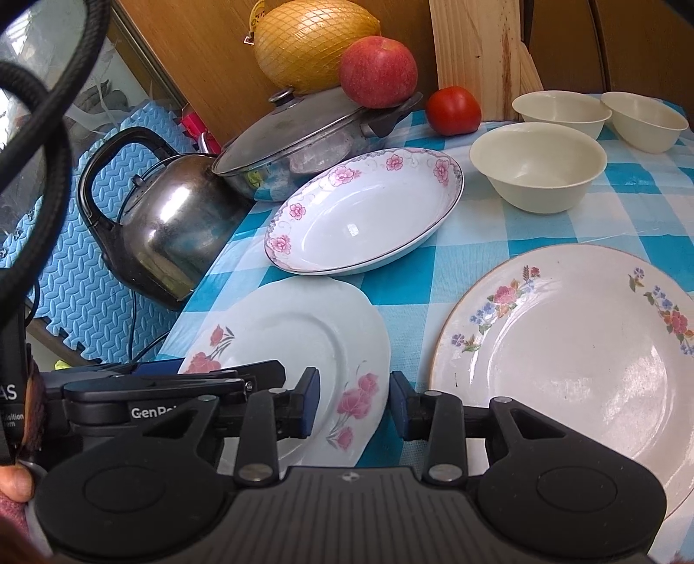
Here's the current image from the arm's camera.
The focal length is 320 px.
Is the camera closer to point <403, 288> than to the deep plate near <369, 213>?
yes
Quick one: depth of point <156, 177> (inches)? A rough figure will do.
16 in
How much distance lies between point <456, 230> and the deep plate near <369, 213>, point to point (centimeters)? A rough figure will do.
10 cm
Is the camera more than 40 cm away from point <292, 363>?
no
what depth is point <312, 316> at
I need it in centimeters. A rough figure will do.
20 cm
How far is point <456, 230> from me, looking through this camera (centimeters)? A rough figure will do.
25 cm
